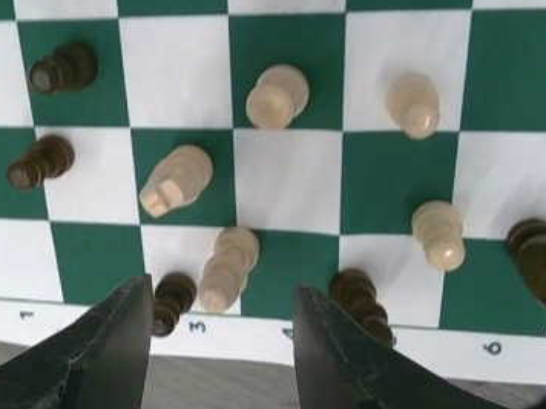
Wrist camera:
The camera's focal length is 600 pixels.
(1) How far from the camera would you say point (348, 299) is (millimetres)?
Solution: Depth: 205 millimetres.
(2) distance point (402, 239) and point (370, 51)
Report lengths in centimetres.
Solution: The distance is about 6.5 centimetres.
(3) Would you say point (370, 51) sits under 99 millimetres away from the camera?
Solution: No
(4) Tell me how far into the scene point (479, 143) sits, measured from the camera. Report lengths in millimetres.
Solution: The camera is 197 millimetres from point (479, 143).
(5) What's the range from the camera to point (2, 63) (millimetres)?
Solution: I'd estimate 207 millimetres.
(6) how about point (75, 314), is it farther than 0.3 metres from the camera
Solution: No
